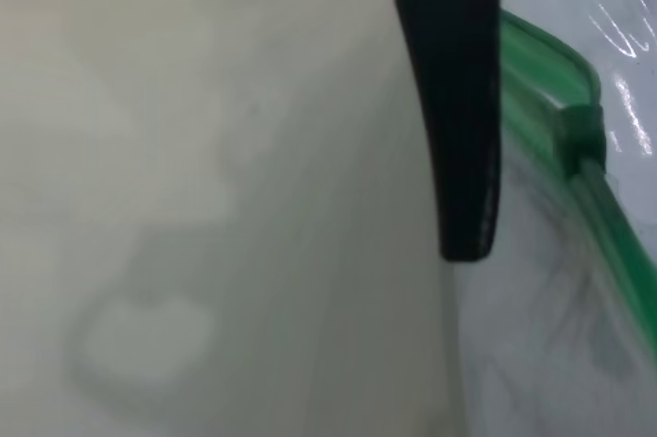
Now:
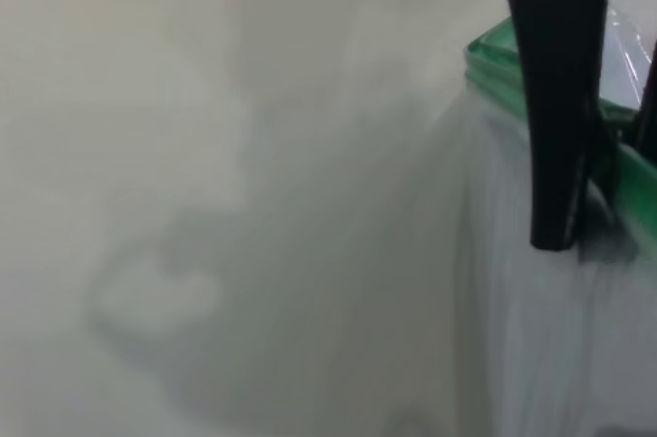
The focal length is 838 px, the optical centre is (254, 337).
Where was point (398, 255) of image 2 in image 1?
[300, 260]
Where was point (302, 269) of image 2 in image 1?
[190, 288]
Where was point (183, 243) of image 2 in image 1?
[46, 273]
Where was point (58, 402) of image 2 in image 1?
out of view
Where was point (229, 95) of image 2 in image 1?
[87, 95]
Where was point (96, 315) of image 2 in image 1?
out of view
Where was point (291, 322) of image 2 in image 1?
[183, 353]
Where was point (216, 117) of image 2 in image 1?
[73, 122]
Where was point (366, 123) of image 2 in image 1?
[248, 112]
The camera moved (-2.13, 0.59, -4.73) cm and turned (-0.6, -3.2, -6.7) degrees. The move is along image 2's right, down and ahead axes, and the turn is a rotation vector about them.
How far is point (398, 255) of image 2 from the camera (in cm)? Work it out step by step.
Match in image 1: (300, 260)
Lens distortion: small
Corrected for the turn = (300, 260) rotated by (0.6, 3.2, 6.7) degrees = (356, 259)
Shift in x = 356 − 398 = -42 px
Pixels from centre = 356 − 254 = 102 px
Depth = (focal length × move right − pixels from centre × move ahead) ÷ shift = (838 × (-2.13) − 102 × (-4.73)) ÷ (-42) = (-1784.94 − (-482.46)) ÷ (-42) = -1302.48 ÷ (-42) = 31.0 cm
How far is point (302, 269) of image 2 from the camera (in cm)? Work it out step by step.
Match in image 1: (190, 288)
Lens distortion: small
Corrected for the turn = (190, 288) rotated by (0.6, 3.2, 6.7) degrees = (243, 275)
Shift in x = 243 − 302 = -59 px
Pixels from centre = 243 − 254 = -11 px
Depth = (focal length × move right − pixels from centre × move ahead) ÷ shift = (838 × (-2.13) − (-11) × (-4.73)) ÷ (-59) = (-1784.94 − 52.03) ÷ (-59) = -1836.97 ÷ (-59) = 31.1 cm
